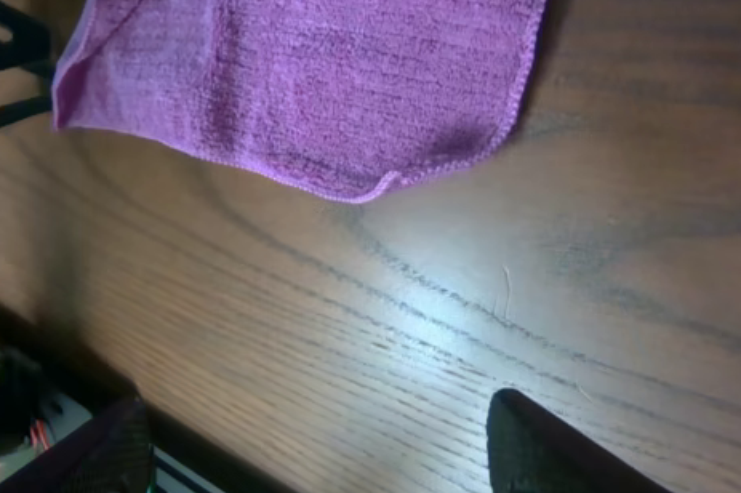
Pointing the fingers straight at the lilac cloth near (324, 71) calls for a shift of 0.006 meters right and 0.046 meters up.
Measured along the approach axis, the fingertips are short of the lilac cloth near (324, 71) by 0.158 meters.
